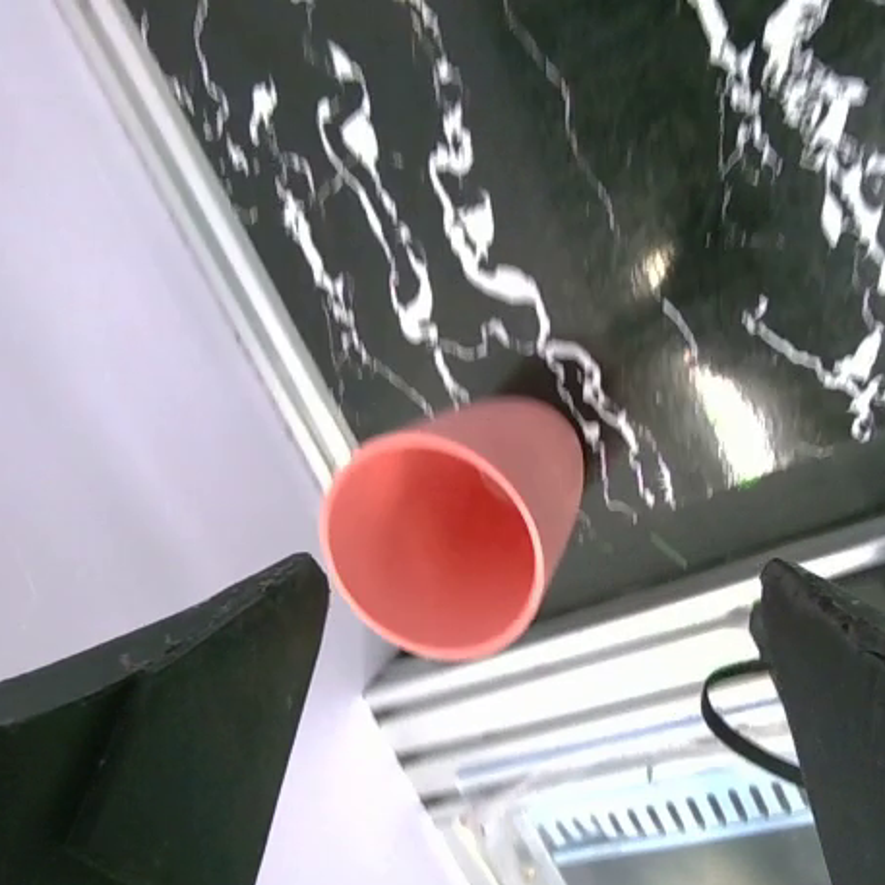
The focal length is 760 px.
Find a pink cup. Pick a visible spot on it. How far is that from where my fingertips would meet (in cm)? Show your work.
Where the fingertips would meet: at (545, 570), depth ≈ 14.9 cm
Pink cup: at (446, 518), depth ≈ 30.8 cm
Ahead = object depth − fingertip depth = 30.8 − 14.9 = 15.9 cm
Right of the fingertips ≈ -4.2 cm
Down from the fingertips ≈ 0.0 cm
Distance = √(ahead² + right² + down²) = √(15.9² + (-4.2)² + 0.0²) = 16.4 cm
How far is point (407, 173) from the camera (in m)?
0.314
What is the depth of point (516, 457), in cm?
24.7
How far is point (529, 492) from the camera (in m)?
0.237
